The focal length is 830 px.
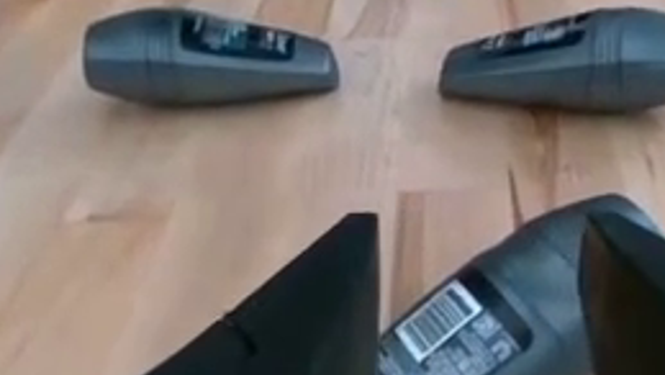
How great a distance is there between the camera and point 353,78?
0.400m

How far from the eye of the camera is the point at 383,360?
22.8 cm

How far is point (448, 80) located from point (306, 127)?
0.065 metres

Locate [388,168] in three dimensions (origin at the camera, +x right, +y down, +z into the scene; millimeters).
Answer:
(24, -8, 340)

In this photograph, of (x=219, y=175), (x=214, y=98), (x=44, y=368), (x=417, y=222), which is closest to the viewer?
(x=44, y=368)

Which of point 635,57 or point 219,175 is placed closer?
point 635,57

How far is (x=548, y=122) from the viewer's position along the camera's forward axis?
351mm

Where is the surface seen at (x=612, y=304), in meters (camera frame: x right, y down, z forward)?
(0.032, 0.013, 0.093)

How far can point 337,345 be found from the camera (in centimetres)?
7.6

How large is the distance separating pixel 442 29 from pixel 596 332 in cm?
34.7

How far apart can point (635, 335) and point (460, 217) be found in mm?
224

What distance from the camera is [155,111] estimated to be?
393 mm

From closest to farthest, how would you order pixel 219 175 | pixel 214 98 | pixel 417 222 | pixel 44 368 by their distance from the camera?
pixel 44 368 → pixel 417 222 → pixel 219 175 → pixel 214 98

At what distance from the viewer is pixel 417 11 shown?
17.69 inches

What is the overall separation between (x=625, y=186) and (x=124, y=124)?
22.1cm

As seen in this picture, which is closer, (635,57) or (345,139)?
(635,57)

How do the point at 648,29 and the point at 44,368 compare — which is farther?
the point at 648,29

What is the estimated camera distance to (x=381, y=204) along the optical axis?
32.1 cm

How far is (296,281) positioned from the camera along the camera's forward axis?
0.281ft

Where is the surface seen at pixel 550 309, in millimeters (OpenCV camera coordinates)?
(58, 32, 220)

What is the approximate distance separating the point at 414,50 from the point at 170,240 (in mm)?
164

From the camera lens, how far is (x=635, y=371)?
0.285ft

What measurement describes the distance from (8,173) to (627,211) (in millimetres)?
257
